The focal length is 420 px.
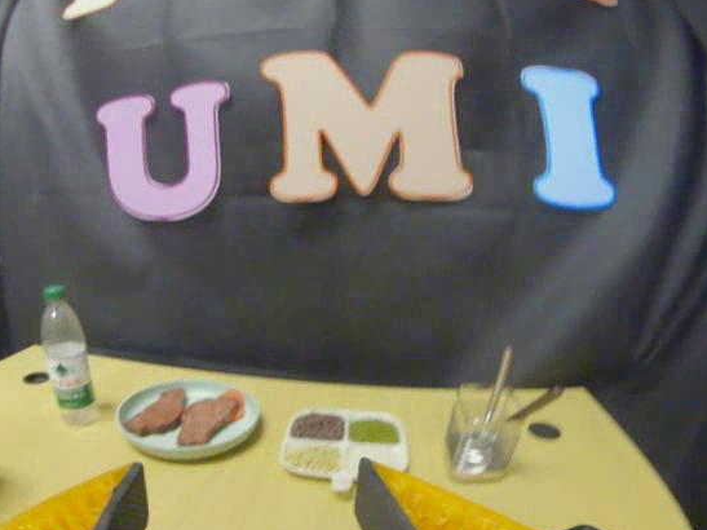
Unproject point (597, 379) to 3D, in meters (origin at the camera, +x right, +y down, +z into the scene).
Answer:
(0.507, 0.238, 0.721)

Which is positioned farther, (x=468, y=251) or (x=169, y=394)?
(x=468, y=251)

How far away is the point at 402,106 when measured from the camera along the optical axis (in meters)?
0.67

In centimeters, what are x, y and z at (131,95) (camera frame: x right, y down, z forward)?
(-42.0, -41.1, 70.7)

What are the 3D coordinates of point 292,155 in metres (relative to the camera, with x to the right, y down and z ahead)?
(-0.097, -0.217, 0.703)

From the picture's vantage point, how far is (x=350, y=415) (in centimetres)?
58.1

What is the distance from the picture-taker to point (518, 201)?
2.247 feet

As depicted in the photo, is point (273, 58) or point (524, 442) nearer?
point (524, 442)

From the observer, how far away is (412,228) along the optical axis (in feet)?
2.33

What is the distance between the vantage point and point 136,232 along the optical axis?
76.4cm

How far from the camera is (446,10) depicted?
0.63 metres

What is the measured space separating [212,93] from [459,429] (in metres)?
0.73

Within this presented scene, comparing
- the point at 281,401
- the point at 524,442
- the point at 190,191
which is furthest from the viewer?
the point at 190,191

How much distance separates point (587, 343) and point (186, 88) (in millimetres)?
925

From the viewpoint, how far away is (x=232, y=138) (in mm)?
709

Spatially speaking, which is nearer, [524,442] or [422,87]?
[524,442]

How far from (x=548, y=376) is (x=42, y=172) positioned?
1184mm

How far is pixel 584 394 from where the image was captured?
66.3 cm

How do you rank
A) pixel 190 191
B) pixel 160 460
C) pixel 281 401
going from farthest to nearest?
pixel 190 191 > pixel 281 401 > pixel 160 460

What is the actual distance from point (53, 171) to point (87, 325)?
0.42 metres

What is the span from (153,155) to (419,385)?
0.72 m

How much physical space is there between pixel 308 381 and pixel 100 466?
444 millimetres

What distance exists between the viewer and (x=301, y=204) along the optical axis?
72.1 cm
